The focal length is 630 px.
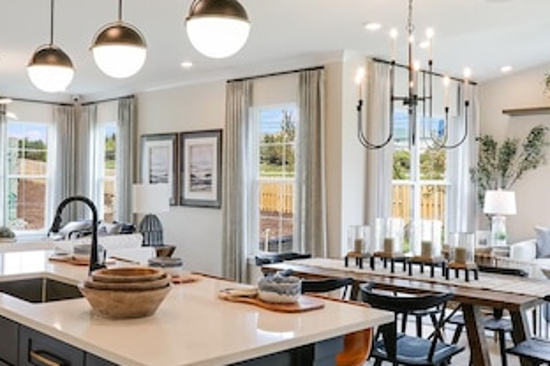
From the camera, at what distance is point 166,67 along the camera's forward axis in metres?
7.69

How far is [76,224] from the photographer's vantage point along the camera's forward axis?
8.43 meters

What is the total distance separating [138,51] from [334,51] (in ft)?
12.9

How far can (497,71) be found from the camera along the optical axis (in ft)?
28.5

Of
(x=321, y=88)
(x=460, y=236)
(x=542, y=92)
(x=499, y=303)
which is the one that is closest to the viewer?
(x=499, y=303)

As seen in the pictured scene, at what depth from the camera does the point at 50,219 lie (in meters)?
10.1

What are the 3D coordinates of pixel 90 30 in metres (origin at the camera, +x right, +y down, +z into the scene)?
(-1.73, -1.43, 5.74)

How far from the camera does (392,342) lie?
3.47 m

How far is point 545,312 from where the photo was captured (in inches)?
208

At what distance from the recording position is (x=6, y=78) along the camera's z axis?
847cm

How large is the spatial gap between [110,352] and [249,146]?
19.1 ft

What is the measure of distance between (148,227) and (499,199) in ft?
14.8

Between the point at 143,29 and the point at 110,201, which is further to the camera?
the point at 110,201

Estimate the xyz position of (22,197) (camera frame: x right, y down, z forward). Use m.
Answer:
(-4.04, 0.24, 9.78)

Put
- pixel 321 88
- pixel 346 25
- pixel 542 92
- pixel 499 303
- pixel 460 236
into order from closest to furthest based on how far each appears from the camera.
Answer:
pixel 499 303 → pixel 460 236 → pixel 346 25 → pixel 321 88 → pixel 542 92

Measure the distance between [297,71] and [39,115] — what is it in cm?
501

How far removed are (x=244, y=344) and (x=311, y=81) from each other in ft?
17.1

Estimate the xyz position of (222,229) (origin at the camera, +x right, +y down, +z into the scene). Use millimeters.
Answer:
(-643, 565, 7631)

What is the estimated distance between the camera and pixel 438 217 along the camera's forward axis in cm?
838

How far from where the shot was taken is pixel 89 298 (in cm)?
213

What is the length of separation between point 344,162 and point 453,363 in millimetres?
2439

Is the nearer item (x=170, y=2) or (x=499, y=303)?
(x=499, y=303)

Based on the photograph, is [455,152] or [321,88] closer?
[321,88]
